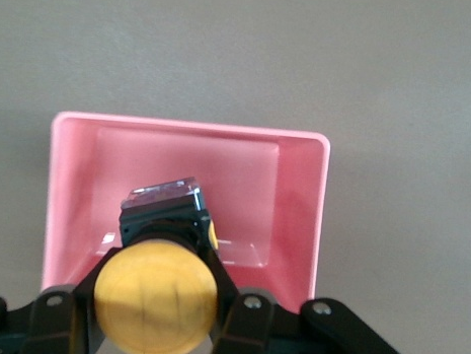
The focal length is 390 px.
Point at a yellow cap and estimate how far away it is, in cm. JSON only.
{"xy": [156, 297], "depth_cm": 12.0}
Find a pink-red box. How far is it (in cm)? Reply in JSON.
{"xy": [300, 197], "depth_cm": 23.3}
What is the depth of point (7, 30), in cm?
26.6
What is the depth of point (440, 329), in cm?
28.4
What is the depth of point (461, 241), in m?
0.282
